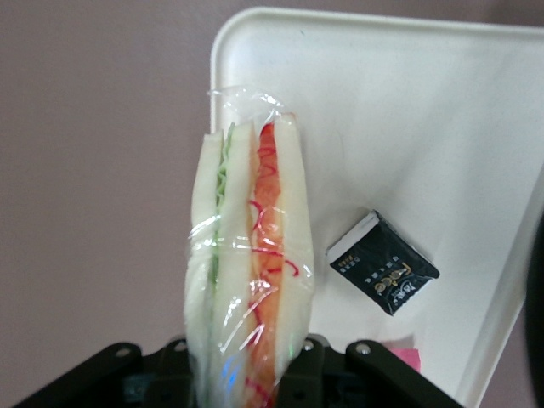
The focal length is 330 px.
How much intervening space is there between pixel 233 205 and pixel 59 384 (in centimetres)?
7.9

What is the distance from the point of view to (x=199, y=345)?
106 millimetres

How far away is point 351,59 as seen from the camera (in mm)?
221

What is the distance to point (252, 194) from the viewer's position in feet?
0.449

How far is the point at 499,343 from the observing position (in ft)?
0.978

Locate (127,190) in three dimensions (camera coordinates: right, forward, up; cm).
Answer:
(-11.8, 26.0, 1.1)

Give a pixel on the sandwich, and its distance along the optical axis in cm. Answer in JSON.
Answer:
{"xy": [249, 255], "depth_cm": 12.0}

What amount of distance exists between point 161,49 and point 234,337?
200mm

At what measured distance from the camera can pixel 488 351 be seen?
30.6 centimetres

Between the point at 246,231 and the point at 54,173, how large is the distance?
21.2cm

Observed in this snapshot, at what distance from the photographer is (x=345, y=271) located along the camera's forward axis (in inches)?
9.78

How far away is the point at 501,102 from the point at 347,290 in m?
0.185

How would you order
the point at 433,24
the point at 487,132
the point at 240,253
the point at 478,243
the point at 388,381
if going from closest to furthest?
the point at 388,381
the point at 240,253
the point at 433,24
the point at 487,132
the point at 478,243

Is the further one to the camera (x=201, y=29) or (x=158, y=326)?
(x=158, y=326)

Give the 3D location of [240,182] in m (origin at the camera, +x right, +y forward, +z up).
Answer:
(-0.015, 0.141, 0.009)

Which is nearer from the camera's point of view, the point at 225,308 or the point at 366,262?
the point at 225,308

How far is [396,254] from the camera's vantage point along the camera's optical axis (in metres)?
0.241

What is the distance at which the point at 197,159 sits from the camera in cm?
24.9
